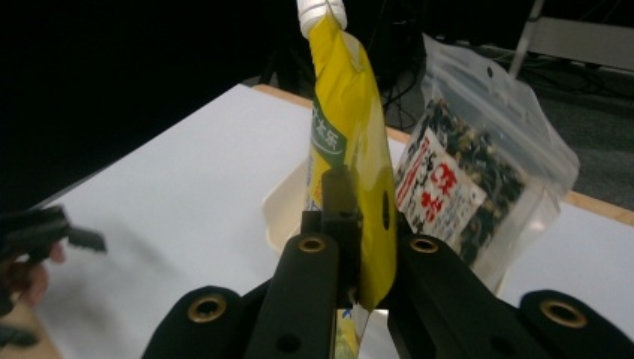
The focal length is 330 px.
Would point 228,204 be farther from the viewpoint than the snack bag at pixel 467,187?
[A] Yes [B] No
[A] Yes
What distance separates point 120,35 from the camera?
[A] 7360 mm [B] 1976 mm [C] 3814 mm [D] 1024 mm
[D] 1024 mm
Does point 74,106 fall at a range of less than 390 mm from the camera?
[A] No [B] Yes
[A] No
Point 391,65: less than 4000 mm from camera?
[A] No [B] Yes
[B] Yes
How much is the distance from the snack bag at pixel 467,187 to point 247,175?
[A] 353 mm [B] 616 mm
[A] 353 mm
What is the distance between the camera and point 313,65?
[A] 2946 mm [B] 1604 mm
[B] 1604 mm
Let me know the depth of point 625,213.
[A] 422 mm [B] 4326 mm [C] 1991 mm [D] 916 mm
[A] 422 mm
